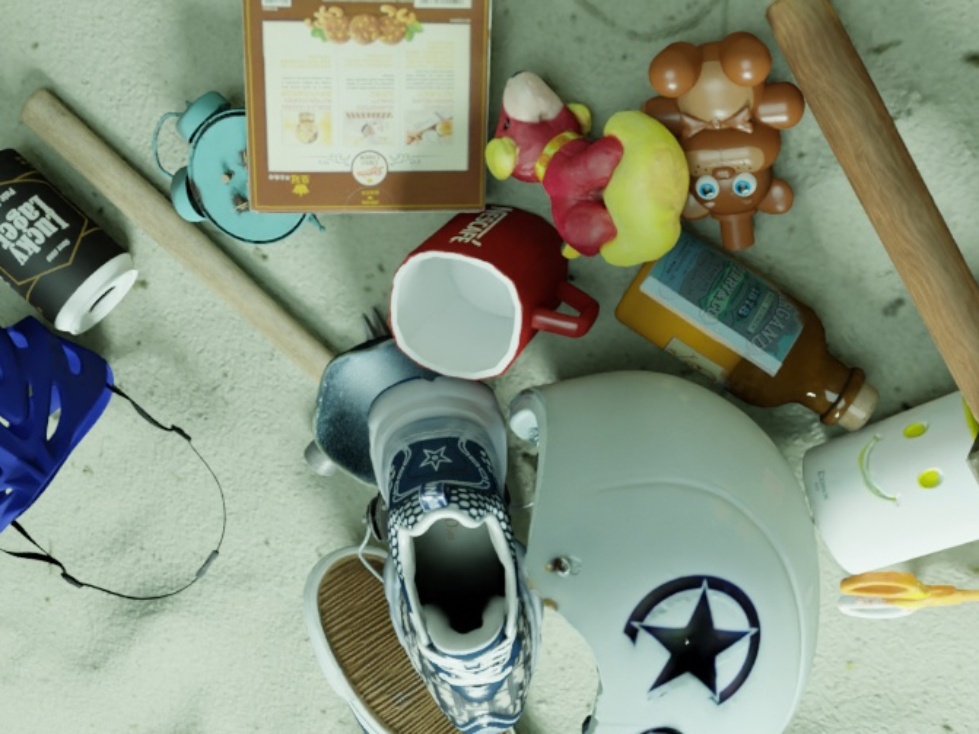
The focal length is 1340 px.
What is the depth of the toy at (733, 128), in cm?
76.0
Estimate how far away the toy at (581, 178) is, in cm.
77.4
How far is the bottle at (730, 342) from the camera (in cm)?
79.0
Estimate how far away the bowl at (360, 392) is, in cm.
86.5
